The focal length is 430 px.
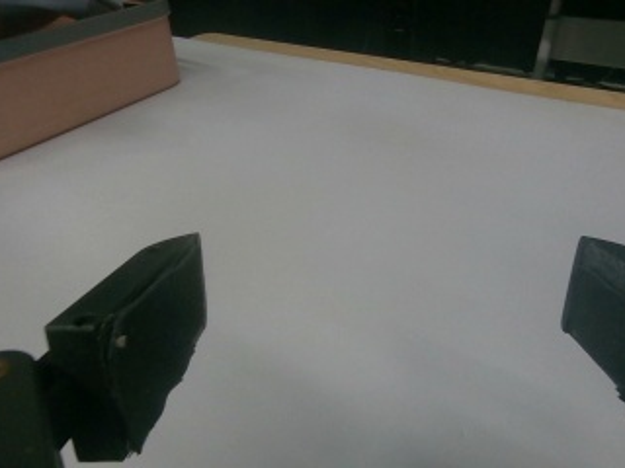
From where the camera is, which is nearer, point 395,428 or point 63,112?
point 395,428

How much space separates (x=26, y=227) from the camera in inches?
12.09

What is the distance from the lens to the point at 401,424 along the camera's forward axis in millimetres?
173

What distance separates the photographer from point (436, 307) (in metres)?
0.216

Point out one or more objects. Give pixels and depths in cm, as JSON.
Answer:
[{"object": "tray", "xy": [36, 96], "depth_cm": 38.6}]

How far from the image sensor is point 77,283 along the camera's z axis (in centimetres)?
25.7

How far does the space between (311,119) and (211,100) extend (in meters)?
0.126

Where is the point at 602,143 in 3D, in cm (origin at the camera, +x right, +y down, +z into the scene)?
(23.3, -7.3, 32.3)

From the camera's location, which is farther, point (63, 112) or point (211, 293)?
point (63, 112)

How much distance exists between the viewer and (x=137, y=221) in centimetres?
30.0

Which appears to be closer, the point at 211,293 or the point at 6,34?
the point at 211,293

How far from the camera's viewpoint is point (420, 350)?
0.198m

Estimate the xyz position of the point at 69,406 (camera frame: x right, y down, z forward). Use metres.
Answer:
(-0.036, 0.026, 0.066)

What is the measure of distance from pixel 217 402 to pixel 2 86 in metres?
0.337

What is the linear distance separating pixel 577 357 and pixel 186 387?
179 millimetres

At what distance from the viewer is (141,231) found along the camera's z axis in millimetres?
291

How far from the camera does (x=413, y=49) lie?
68.92 inches

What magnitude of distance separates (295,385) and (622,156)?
0.975ft
